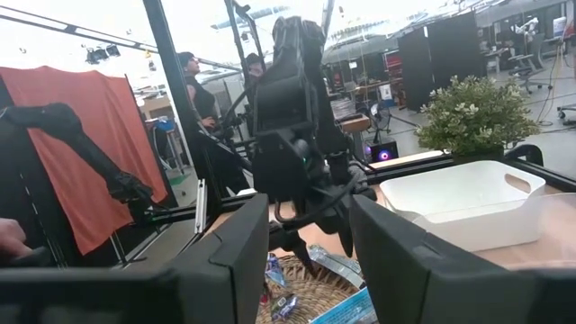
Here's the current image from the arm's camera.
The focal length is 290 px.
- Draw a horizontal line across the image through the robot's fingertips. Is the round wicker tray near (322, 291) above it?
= no
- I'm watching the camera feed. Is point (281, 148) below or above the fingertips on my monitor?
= above
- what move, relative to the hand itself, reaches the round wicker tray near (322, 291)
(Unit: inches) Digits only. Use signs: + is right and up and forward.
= [1, -10, 8]
